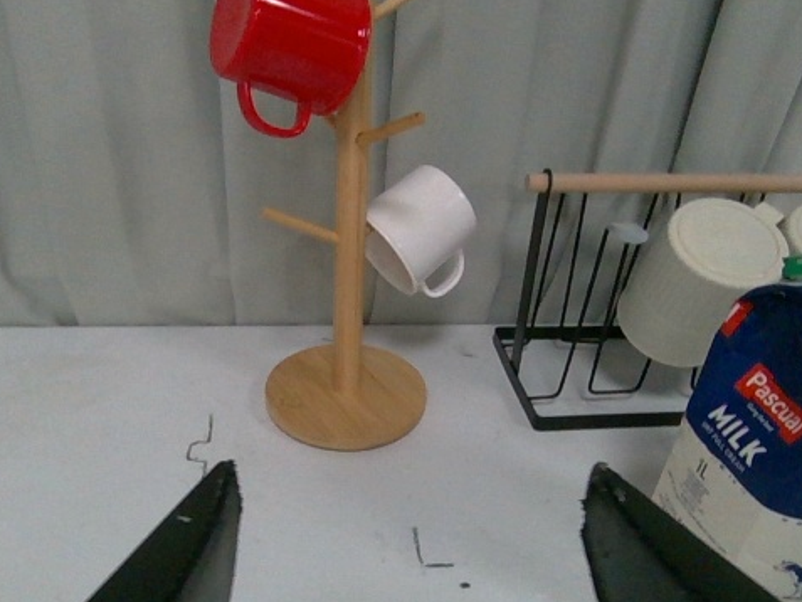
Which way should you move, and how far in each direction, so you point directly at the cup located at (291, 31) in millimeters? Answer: Slide 32 mm to the left and 30 mm up.
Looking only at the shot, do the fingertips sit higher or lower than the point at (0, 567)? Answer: The fingertips are higher in the shot.
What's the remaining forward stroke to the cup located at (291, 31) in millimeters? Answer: About 291 mm along the axis.
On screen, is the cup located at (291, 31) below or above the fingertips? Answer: In the image, the cup located at (291, 31) is above the fingertips.
